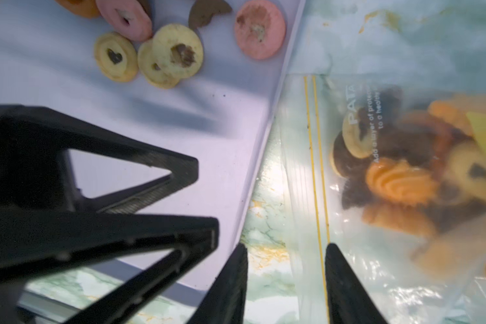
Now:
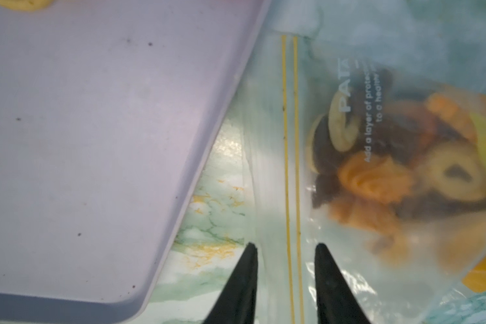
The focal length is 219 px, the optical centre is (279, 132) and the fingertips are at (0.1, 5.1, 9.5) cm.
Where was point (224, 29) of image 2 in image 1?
[264, 80]
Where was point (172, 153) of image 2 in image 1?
[238, 166]
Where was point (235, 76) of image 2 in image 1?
[273, 109]
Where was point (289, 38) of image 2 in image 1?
[309, 77]
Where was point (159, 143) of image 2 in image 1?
[229, 159]
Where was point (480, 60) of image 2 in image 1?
out of view
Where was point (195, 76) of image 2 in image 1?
[250, 112]
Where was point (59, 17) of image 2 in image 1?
[182, 89]
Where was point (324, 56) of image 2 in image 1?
[338, 85]
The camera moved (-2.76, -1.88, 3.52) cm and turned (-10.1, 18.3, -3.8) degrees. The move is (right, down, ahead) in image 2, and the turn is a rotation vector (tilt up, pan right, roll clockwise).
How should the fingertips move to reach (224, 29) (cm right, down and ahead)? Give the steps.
Same point in image 1: (264, 80)
Lens distortion: small
Without the rotation = (264, 80) rotated by (10.1, -18.3, 3.8) degrees = (191, 27)
Shift in x = 191 - 224 = -33 px
Pixels from centre = 191 - 279 = -88 px
Depth = (focal length × move right - pixels from centre × move ahead) / shift = (219 × (-2.76) - (-88) × 3.52) / (-33) = (-604.44 - (-309.76)) / (-33) = -294.68 / (-33) = 8.9 cm
Right of the camera ≈ -2.3 cm
Down from the camera ≈ -3.9 cm
Offset = (right, down, depth) - fingertips = (-2.3, -3.9, 8.9) - (0.1, 5.1, 9.5) = (-2.4, -9.0, -0.6) cm
Between the fingers? no
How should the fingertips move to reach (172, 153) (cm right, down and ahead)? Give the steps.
Same point in image 1: (238, 166)
Lens distortion: small
Without the rotation = (238, 166) rotated by (10.1, -18.3, 3.8) degrees = (158, 123)
Shift in y = 123 - 153 = -30 px
Pixels from centre = 123 - 132 = -9 px
Depth = (focal length × move down - pixels from centre × move ahead) / shift = (219 × (-1.88) - (-9) × 3.52) / (-30) = (-411.72 - (-31.68)) / (-30) = -380.04 / (-30) = 12.7 cm
Right of the camera ≈ -6.3 cm
Down from the camera ≈ 1.1 cm
Offset = (right, down, depth) - fingertips = (-6.3, 1.1, 12.7) - (0.1, 5.1, 9.5) = (-6.4, -4.0, 3.2) cm
Between the fingers? no
